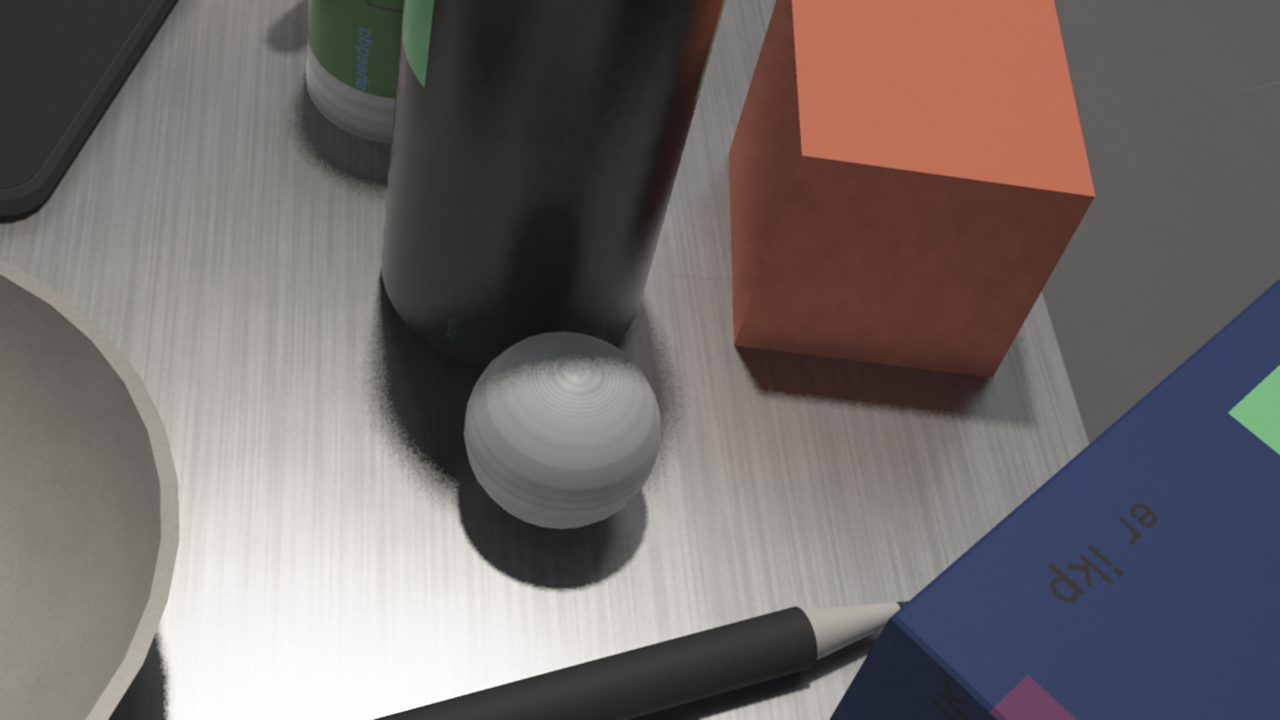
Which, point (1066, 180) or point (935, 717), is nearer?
point (935, 717)

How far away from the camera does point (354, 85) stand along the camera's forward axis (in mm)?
400

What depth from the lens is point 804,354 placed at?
395 mm

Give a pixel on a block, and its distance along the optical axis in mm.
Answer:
[903, 180], 349 mm

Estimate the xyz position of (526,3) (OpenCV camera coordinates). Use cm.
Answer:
(-1.9, -6.1, 29.0)

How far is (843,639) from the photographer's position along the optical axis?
340 mm

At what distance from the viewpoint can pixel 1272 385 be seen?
32.1cm

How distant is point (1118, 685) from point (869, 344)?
133 mm

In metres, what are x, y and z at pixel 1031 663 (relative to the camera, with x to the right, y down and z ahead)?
(0.063, 0.049, 0.274)

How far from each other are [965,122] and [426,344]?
127 mm

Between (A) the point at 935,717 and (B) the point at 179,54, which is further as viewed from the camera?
(B) the point at 179,54

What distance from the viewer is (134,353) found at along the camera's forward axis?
1.186ft

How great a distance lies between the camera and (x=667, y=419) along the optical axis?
376mm

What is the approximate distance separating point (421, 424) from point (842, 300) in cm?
9.7

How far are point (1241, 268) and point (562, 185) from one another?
0.210 metres

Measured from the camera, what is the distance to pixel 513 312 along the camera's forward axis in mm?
353

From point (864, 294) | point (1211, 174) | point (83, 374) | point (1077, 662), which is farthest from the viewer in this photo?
point (1211, 174)

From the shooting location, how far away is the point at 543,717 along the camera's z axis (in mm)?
314
